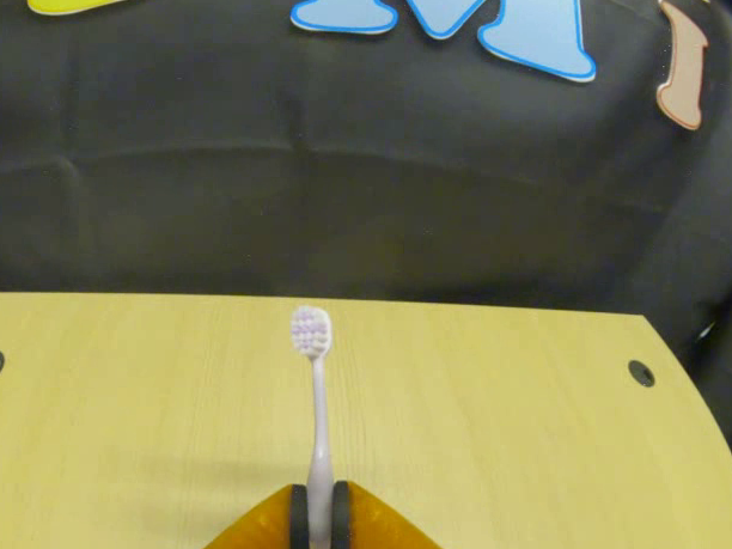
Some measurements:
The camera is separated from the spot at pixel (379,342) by 18.0 in.
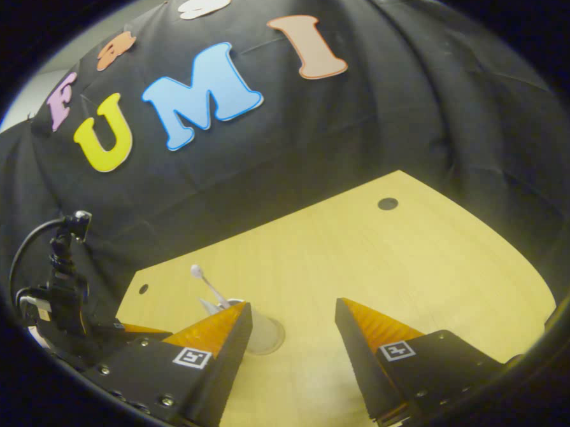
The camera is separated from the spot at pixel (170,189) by 24.9 in.
